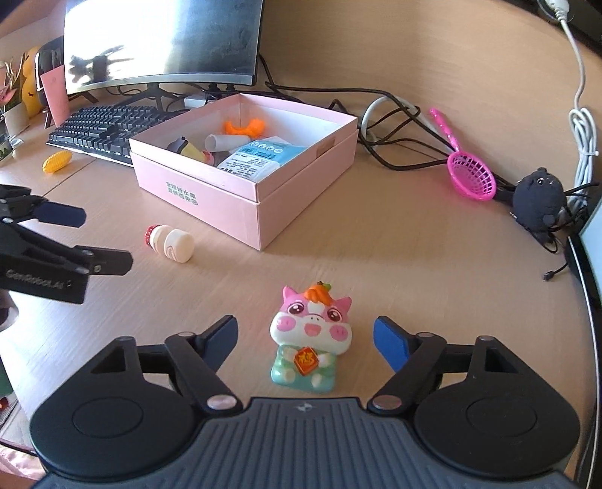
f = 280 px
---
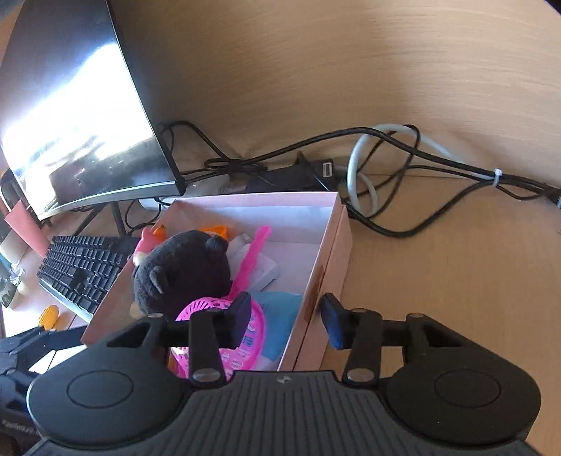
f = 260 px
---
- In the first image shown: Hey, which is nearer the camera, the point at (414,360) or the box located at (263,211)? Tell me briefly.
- The point at (414,360) is nearer.
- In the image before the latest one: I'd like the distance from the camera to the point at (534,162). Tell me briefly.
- 30.7 cm from the camera.
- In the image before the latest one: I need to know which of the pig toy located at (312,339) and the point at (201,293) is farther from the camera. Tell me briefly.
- It's the point at (201,293).
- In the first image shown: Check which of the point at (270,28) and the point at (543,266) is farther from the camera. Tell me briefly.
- The point at (270,28) is more distant.
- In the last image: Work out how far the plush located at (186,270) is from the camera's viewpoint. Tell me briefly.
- That's 19.1 cm.
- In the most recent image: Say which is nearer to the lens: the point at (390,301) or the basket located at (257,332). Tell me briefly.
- Should be the basket located at (257,332).
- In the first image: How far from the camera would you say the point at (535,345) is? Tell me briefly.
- The depth is 18.9 cm.
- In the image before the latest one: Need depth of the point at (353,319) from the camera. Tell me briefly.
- 20.5 cm from the camera.
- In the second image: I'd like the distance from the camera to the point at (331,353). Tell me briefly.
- Maybe 18.9 cm.
